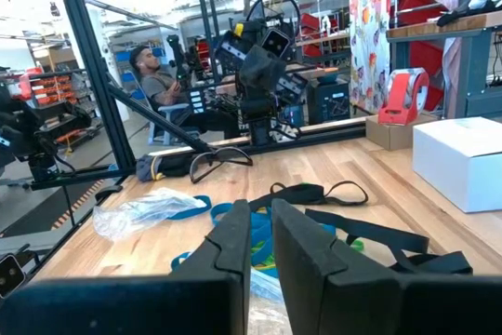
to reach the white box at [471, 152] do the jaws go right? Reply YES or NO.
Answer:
YES.
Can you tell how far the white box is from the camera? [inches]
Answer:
14.3 inches.
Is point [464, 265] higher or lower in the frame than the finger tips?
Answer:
Lower.
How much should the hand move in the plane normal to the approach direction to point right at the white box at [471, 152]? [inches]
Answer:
Right by 10.9 inches; down by 2.2 inches.
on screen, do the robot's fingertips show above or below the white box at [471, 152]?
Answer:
Below.
